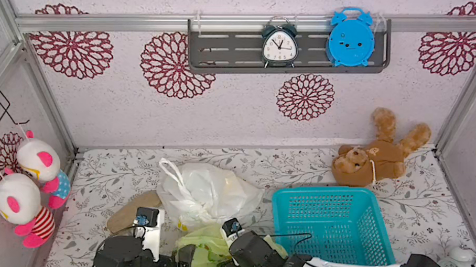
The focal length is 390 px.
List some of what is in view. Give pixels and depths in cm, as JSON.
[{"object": "brown teddy bear", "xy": [354, 167], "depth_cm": 107.5}, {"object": "dark green alarm clock", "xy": [279, 44], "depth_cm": 91.5}, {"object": "blue alarm clock", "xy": [350, 37], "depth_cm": 91.7}]
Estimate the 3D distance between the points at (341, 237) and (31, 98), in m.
0.921
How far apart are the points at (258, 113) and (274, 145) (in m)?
0.136
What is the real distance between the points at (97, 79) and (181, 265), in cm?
65.3
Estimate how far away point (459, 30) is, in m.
0.987
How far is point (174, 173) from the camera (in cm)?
99.2
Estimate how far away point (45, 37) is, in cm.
98.7
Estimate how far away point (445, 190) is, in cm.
113.8
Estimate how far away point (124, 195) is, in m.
1.129
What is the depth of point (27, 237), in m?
0.938
